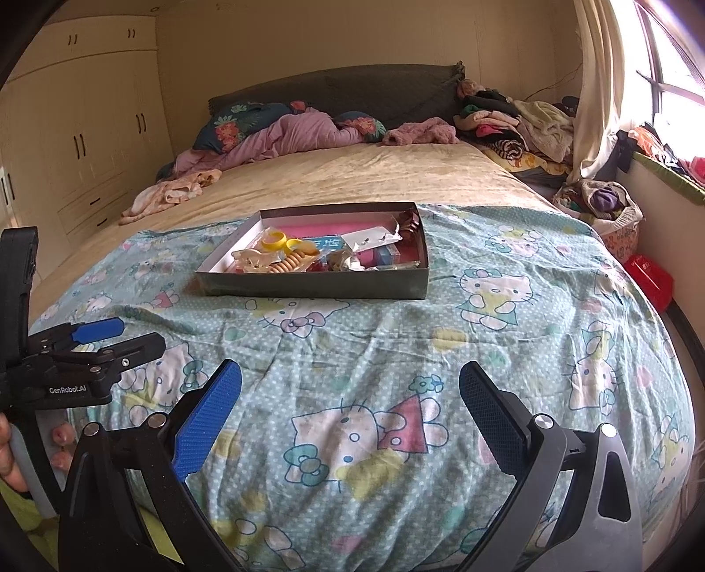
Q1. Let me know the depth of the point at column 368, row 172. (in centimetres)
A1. 79.9 centimetres

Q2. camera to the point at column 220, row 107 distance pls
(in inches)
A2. 70.8 inches

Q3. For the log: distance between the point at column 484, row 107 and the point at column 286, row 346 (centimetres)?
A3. 184.0 centimetres

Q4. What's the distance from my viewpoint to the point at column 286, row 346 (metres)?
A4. 0.260 metres

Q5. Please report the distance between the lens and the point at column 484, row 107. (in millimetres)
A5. 1281 millimetres

